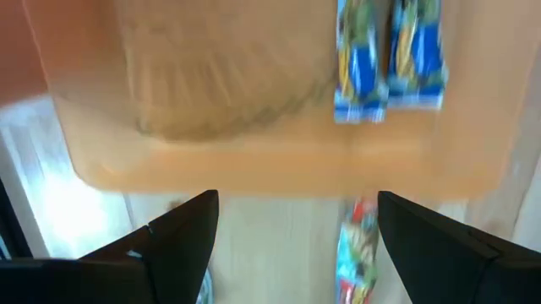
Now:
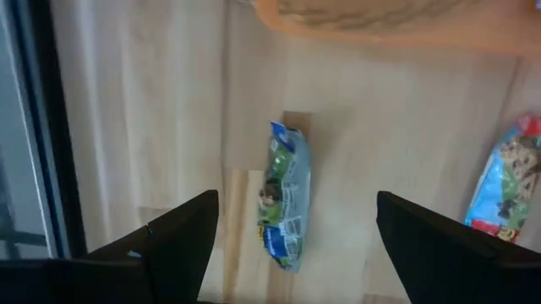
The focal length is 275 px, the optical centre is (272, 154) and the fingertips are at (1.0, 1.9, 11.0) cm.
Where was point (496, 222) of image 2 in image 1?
[353, 281]
